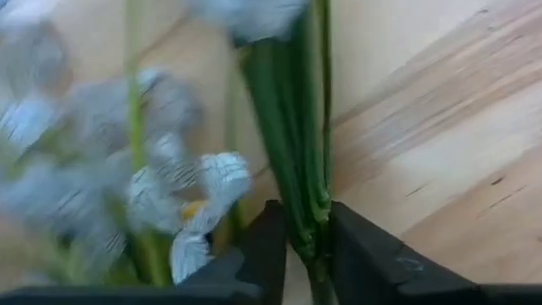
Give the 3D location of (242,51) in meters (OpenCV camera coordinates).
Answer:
(-0.009, -0.032, 0.108)

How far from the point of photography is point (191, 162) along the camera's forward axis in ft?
0.37

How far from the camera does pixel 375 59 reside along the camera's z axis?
0.10 meters

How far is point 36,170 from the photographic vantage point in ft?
0.39

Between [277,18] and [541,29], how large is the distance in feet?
0.26

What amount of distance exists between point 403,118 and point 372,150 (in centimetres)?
1.4

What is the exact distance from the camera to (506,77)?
101mm

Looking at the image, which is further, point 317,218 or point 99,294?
point 317,218

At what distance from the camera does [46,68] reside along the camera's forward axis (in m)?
0.12

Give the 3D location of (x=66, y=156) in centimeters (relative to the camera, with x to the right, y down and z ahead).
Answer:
(-7.2, 0.1, 11.9)

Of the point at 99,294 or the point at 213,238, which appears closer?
the point at 99,294

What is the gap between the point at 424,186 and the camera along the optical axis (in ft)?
0.35

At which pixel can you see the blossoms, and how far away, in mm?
(189, 200), 114 mm

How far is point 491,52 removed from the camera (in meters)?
0.10

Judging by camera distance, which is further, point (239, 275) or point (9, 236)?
point (9, 236)

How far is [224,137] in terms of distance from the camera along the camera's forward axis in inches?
4.40

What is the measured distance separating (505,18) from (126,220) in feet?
0.45

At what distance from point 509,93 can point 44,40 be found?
0.497 feet
